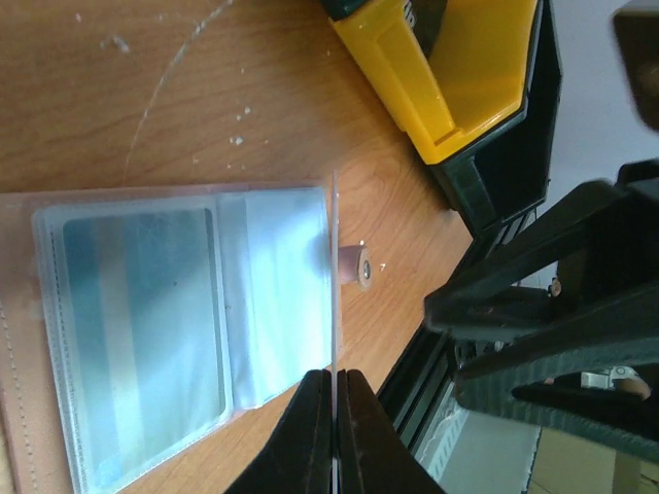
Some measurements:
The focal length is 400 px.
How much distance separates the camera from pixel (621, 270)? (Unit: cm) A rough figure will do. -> 14
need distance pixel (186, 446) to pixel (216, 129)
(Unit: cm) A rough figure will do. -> 13
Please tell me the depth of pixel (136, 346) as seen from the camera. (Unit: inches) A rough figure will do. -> 5
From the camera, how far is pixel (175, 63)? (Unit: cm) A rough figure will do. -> 15
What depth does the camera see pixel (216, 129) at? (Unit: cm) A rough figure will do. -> 17
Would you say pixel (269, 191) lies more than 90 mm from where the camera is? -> Yes.
